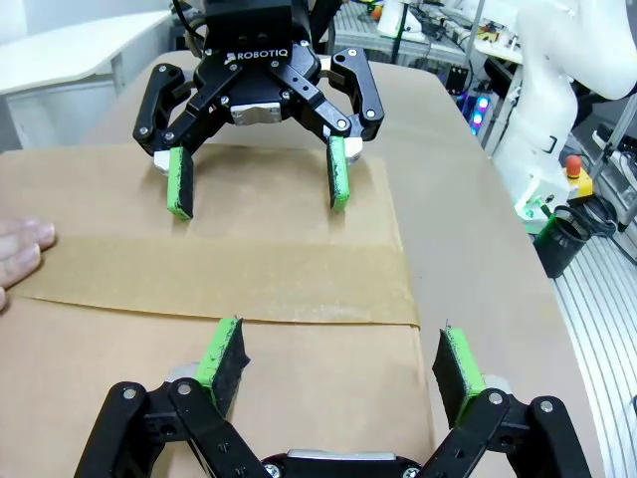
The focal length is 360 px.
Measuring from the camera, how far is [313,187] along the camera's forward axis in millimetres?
229

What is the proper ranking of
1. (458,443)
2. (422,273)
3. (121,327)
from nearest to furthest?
(458,443) → (121,327) → (422,273)

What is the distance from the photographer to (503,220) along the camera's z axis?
15.50 inches

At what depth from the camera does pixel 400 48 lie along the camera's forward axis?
132.6cm

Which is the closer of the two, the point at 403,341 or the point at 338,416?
the point at 338,416

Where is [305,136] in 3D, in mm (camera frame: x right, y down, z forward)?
(-17, -139, 453)

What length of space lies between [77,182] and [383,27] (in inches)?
58.85

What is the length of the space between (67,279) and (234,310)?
9.9cm

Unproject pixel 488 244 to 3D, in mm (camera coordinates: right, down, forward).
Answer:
(185, 0, 364)

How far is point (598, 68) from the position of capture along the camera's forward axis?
0.352 meters

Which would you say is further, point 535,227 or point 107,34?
point 107,34

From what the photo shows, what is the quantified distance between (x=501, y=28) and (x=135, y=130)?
6.077ft

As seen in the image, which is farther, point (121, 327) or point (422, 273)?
point (422, 273)

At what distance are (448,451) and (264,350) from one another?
99 mm

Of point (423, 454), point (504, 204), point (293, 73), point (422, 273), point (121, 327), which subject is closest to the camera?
point (423, 454)

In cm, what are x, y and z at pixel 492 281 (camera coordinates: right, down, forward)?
(17.3, 3.7, 33.0)

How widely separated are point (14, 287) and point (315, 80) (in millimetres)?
229

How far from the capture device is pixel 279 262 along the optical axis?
18.7 centimetres

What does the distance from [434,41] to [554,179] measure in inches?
44.62

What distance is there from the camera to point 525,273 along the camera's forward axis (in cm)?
34.2

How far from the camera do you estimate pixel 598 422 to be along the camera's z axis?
35.1cm

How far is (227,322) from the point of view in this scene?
13.2 cm

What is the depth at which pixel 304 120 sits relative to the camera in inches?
8.26
